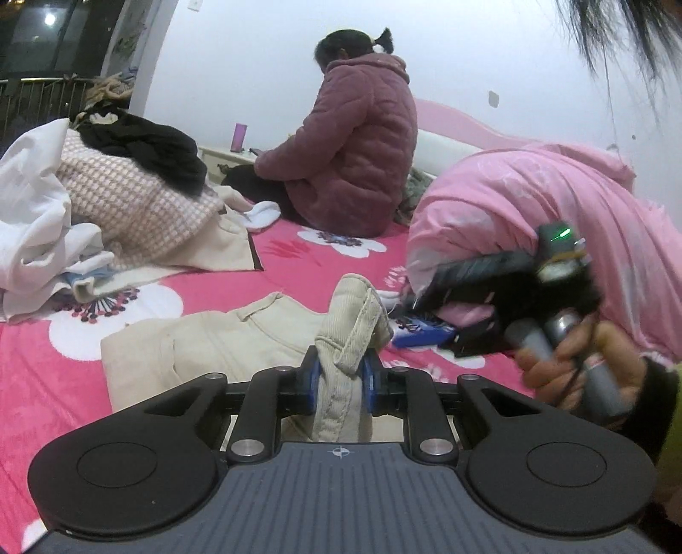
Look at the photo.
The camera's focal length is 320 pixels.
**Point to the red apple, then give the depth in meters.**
I can't spot any red apple.

**Find the bed. Give the pixel, then the depth in meters.**
(299, 256), 0.6m

